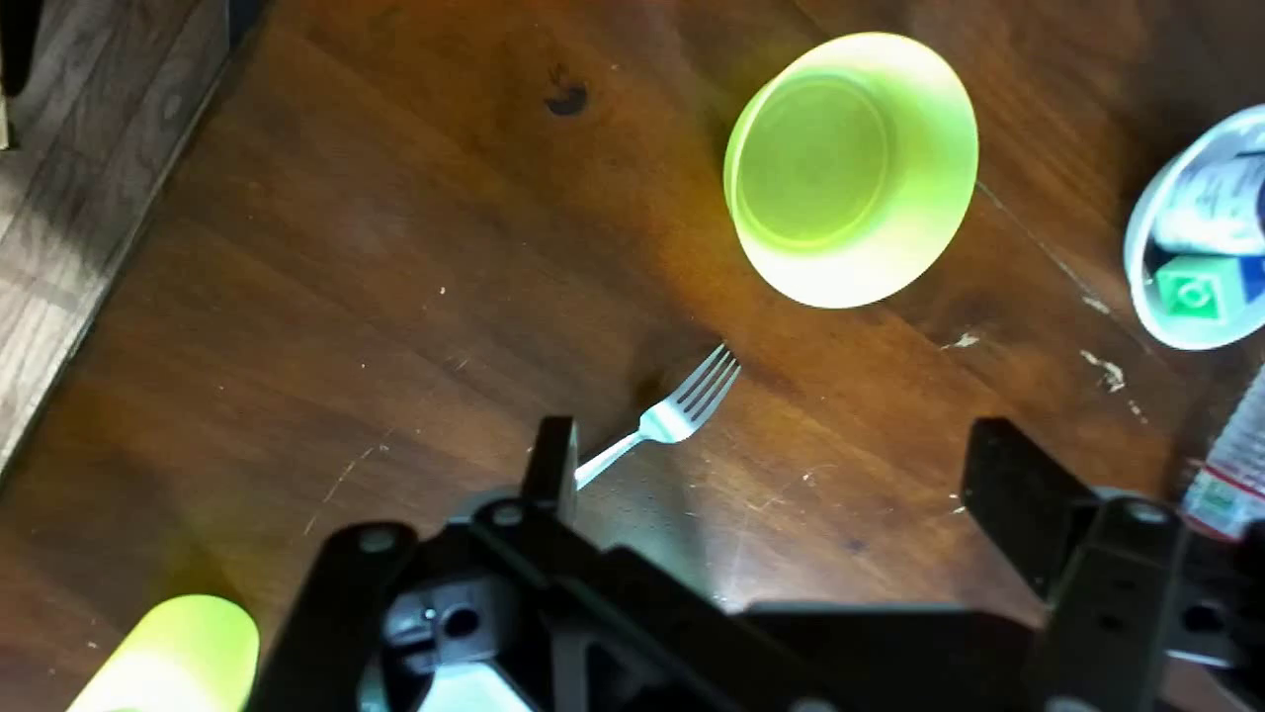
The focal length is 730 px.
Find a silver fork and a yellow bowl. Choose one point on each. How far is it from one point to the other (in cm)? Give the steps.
Silver fork: pixel (683, 411), depth: about 38.3 cm
Yellow bowl: pixel (854, 139), depth: about 36.6 cm
Gap in the image plane: about 16.3 cm
Depth gap = 38.3 - 36.6 = 1.7 cm
Straight-line distance = sqrt(gap in the image plane^2 + depth gap^2) = sqrt(16.3^2 + 1.7^2) = 16.4 cm
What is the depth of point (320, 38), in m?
0.301
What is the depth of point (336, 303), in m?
0.342
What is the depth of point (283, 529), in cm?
37.9
